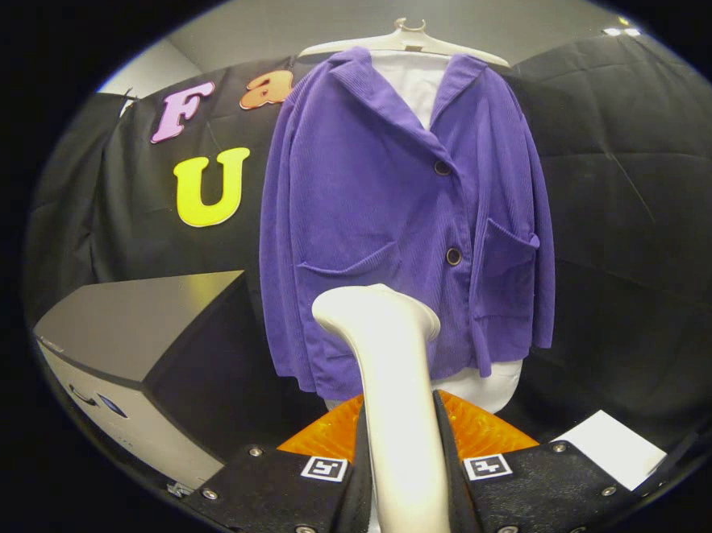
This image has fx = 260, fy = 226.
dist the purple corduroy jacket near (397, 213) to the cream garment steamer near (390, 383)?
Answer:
24.6 centimetres
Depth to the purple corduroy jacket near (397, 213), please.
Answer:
31.4 centimetres
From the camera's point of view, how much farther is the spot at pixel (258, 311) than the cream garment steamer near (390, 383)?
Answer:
76.9 centimetres
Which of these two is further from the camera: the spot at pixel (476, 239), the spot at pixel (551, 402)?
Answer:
The spot at pixel (551, 402)
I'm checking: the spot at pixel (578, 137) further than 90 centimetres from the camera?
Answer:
No
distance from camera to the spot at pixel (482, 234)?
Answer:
29.7 centimetres
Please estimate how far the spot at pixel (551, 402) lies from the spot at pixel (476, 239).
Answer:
86.2 centimetres
